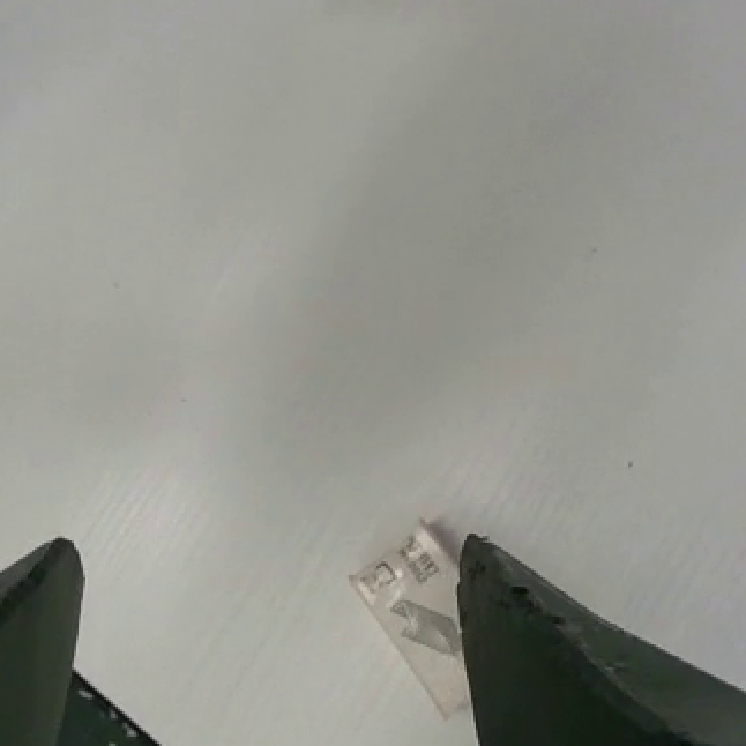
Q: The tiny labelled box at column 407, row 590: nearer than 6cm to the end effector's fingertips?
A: no
